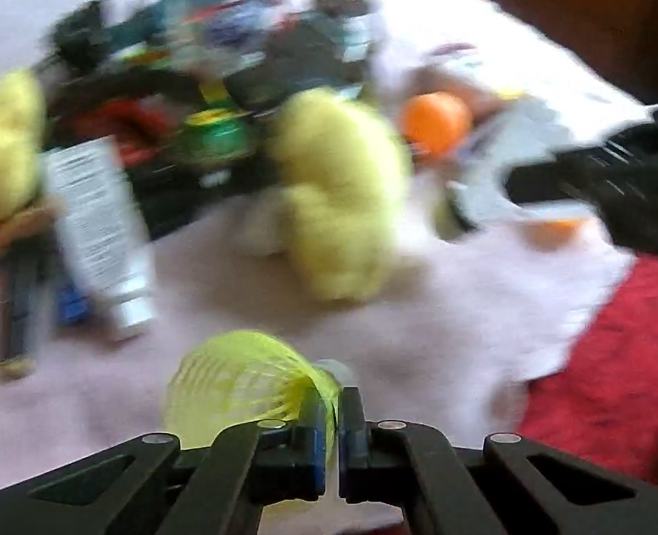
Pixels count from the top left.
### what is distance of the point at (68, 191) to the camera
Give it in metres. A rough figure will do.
~0.25 m

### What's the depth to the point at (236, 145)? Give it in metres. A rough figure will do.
~0.28 m

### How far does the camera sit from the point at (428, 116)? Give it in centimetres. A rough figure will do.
~31 cm

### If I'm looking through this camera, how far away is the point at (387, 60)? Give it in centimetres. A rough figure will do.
~40 cm

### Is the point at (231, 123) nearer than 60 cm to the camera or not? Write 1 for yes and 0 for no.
1

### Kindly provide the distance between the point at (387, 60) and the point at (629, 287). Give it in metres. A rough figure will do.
~0.25 m

